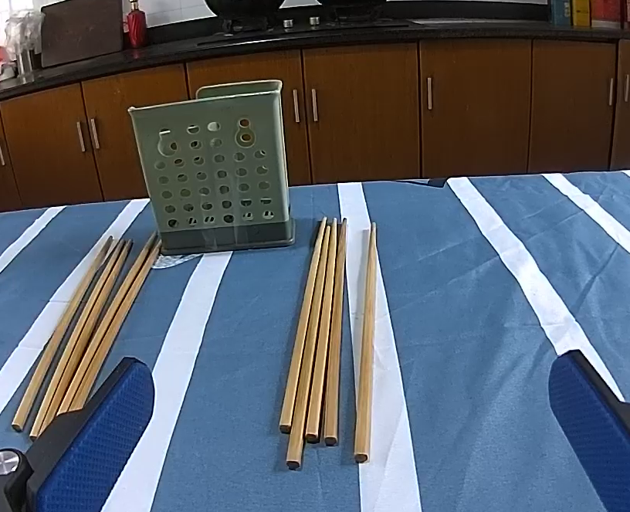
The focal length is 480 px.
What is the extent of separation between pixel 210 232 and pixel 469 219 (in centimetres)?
25.2

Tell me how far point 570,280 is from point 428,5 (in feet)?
6.11

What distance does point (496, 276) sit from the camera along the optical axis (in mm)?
360

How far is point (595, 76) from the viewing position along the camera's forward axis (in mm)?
1440

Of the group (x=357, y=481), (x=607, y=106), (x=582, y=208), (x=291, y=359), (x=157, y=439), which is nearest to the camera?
(x=357, y=481)

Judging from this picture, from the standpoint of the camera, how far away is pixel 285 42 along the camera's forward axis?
1.38 meters

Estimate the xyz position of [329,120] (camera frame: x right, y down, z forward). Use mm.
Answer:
(43, -437, 1507)

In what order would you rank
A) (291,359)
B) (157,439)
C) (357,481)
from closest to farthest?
(357,481) < (157,439) < (291,359)

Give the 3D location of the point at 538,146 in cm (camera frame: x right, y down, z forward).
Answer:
(81.0, -39.3, 157.0)

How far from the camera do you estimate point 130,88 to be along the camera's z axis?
55.81 inches

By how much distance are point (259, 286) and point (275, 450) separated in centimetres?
16.4

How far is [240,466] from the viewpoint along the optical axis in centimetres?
22.8

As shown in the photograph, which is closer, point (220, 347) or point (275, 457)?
point (275, 457)

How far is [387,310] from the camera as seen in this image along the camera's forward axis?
1.103 ft

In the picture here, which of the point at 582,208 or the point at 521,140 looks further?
the point at 521,140

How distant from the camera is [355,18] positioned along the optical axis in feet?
5.20

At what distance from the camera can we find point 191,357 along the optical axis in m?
0.31

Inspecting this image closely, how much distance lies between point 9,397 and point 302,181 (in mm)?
1387

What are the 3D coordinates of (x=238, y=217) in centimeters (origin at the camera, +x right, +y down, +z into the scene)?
(-7.0, -3.4, 42.8)

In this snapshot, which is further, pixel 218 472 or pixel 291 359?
pixel 291 359

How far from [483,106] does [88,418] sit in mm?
1631

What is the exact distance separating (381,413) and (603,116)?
1750 mm

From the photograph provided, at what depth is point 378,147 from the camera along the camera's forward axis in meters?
1.56
